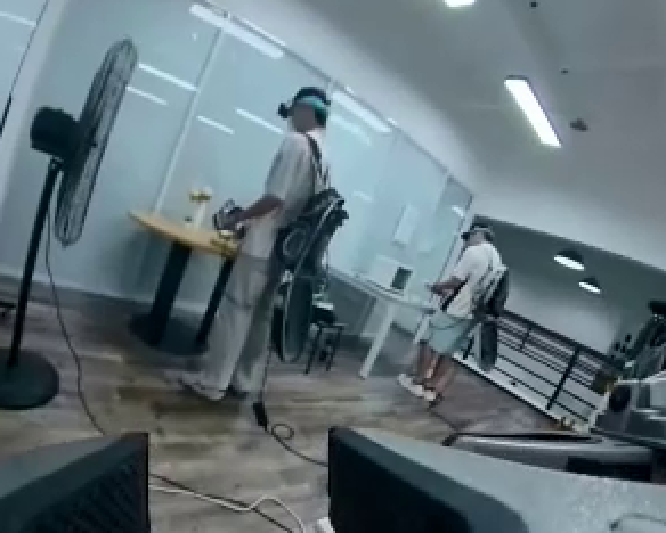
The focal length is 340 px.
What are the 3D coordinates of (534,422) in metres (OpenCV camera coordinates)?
(2.437, 1.805, 3.771)

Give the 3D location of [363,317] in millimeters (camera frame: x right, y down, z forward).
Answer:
(410, 669, 4550)

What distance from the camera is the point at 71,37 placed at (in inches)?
64.34

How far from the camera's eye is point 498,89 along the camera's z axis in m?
4.189

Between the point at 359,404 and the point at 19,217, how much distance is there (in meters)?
2.839

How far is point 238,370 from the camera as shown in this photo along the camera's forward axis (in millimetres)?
1838

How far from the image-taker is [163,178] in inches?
94.52

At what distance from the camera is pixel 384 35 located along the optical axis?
3.415 m

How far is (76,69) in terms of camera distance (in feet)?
5.683

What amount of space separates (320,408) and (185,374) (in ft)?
2.958

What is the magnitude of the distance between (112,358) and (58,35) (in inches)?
86.68

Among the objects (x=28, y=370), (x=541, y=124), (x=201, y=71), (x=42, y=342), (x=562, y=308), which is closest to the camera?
(x=28, y=370)

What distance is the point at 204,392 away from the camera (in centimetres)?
168.8

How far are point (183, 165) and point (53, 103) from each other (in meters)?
1.080

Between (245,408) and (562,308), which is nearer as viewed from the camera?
(245,408)

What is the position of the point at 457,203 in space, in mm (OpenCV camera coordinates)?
(1913, -942, 5269)

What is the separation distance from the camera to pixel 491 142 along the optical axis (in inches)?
207.26

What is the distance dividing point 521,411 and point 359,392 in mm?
2615

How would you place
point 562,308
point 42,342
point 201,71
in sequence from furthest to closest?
point 562,308 → point 201,71 → point 42,342

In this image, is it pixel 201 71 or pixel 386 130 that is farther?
pixel 386 130

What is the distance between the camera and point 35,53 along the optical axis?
4.881 ft

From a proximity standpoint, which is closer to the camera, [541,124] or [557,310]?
[541,124]

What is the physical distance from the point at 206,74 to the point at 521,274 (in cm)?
527.7
